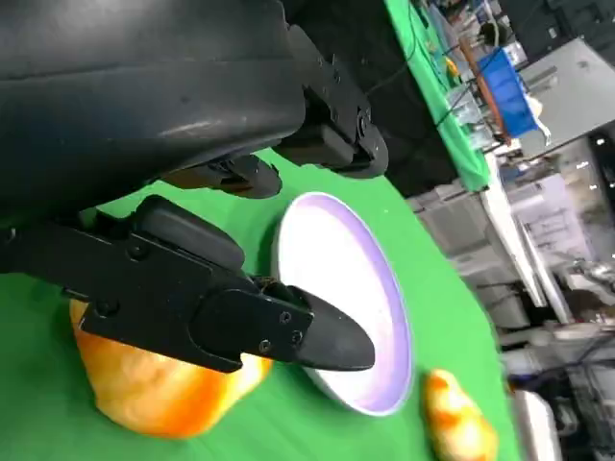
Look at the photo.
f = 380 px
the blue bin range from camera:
998 mm
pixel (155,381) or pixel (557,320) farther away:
pixel (557,320)
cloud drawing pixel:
no cloud drawing in view
